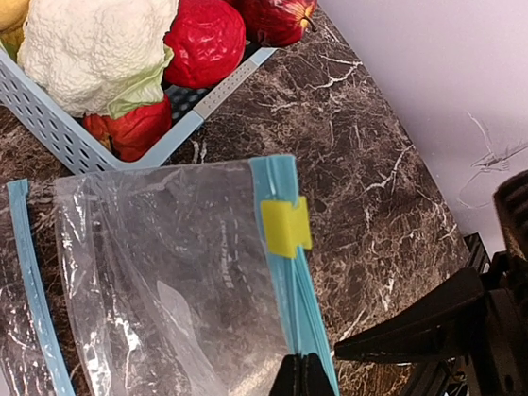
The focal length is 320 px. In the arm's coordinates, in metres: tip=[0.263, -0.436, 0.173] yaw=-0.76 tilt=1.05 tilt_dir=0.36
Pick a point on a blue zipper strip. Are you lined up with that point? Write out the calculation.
Blue zipper strip: at (17, 188)
Spot straight below the gripper: (169, 351)
Offset right in the image ≈ -0.135 m
Offset up in the image ≈ 0.091 m
Image right, in the arm's axes = (cos(yaw), sin(yaw)) = (cos(-0.76), sin(-0.76)) = (0.725, -0.689)
Image up, in the arm's axes = (-sin(yaw), cos(yaw)) = (0.689, 0.725)
Move = offset right · image right + offset up · image up = -0.135 · (0.725, -0.689) + 0.091 · (0.689, 0.725) = (-0.035, 0.159) m
New position = tip + move = (0.263, -0.436) + (-0.035, 0.159) = (0.228, -0.277) m
Distance to move = √((-0.035)² + 0.159²) = 0.163 m
Lined up (within 0.02 m)? 0.163 ≥ 0.02, so no
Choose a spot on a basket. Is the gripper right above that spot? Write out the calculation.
Basket: at (58, 129)
Spot straight below the gripper: (169, 351)
Offset right in the image ≈ -0.107 m
Offset up in the image ≈ 0.113 m
Image right, in the arm's axes = (cos(yaw), sin(yaw)) = (cos(-0.76), sin(-0.76)) = (0.725, -0.689)
Image up, in the arm's axes = (-sin(yaw), cos(yaw)) = (0.689, 0.725)
Move = offset right · image right + offset up · image up = -0.107 · (0.725, -0.689) + 0.113 · (0.689, 0.725) = (0.000, 0.156) m
New position = tip + move = (0.263, -0.436) + (0.000, 0.156) = (0.263, -0.280) m
Distance to move = √(0.000² + 0.156²) = 0.156 m
Lined up (within 0.02 m)? 0.156 ≥ 0.02, so no
